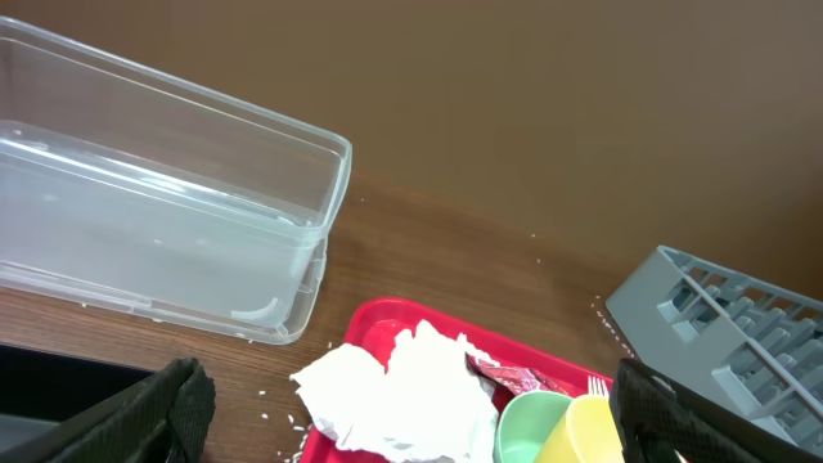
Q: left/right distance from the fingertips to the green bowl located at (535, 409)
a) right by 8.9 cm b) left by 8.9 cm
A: a)
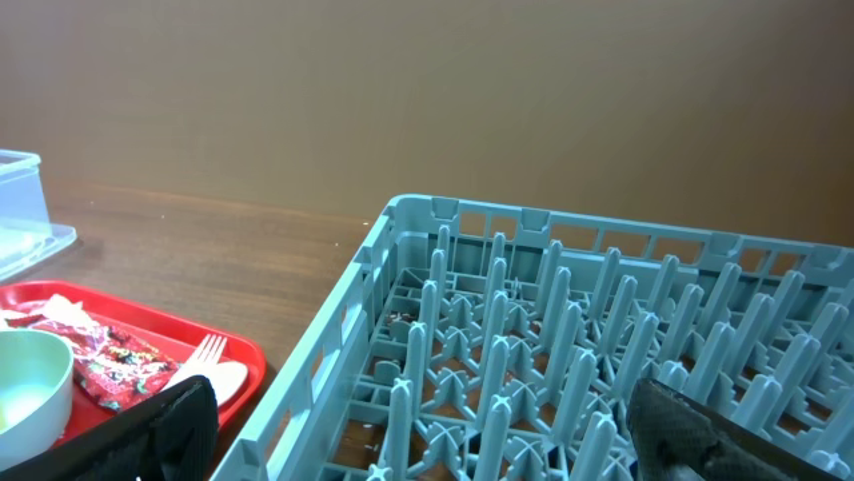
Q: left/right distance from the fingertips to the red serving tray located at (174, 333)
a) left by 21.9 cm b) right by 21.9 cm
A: a)
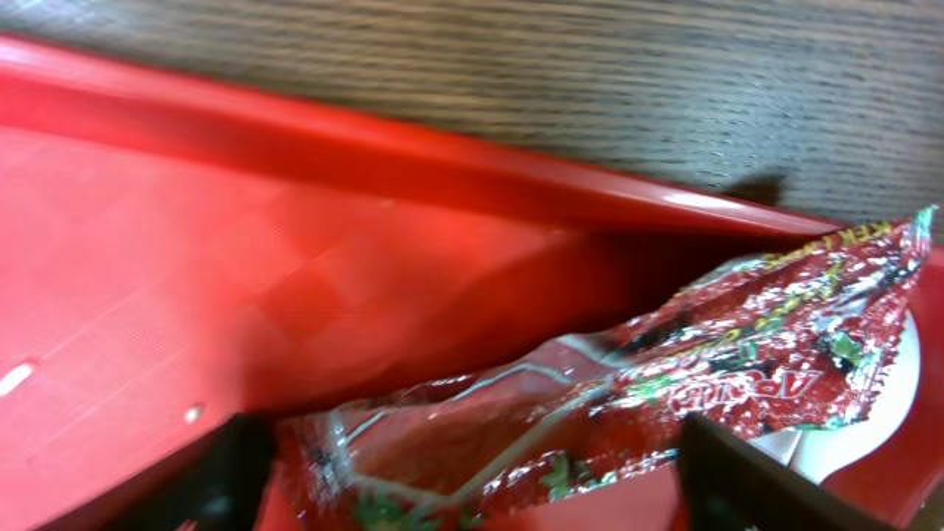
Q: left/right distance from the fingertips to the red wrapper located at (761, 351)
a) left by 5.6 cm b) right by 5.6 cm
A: b)
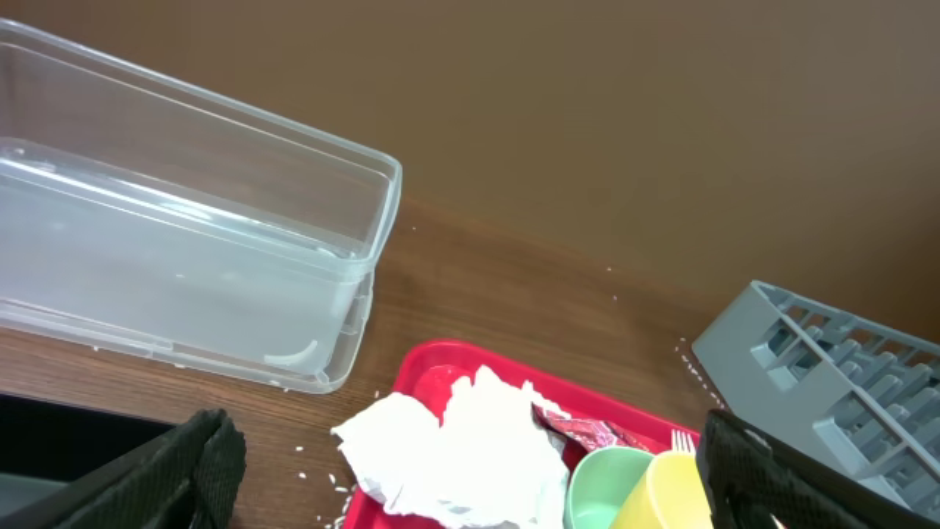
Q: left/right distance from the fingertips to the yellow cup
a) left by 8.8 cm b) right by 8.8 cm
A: b)
